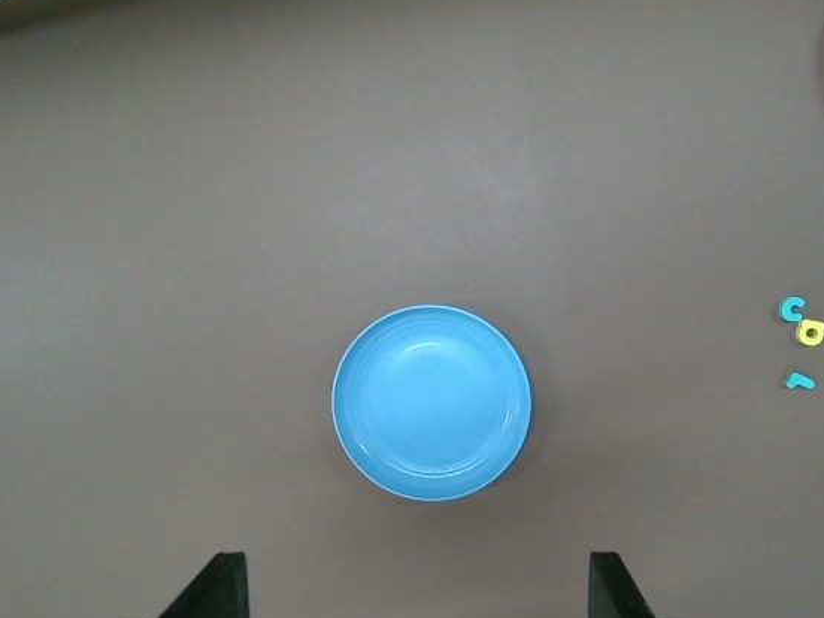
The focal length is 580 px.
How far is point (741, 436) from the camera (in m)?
0.59
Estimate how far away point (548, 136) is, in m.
0.57
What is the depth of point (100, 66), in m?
0.57
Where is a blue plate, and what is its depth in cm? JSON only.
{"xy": [430, 384], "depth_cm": 58.9}
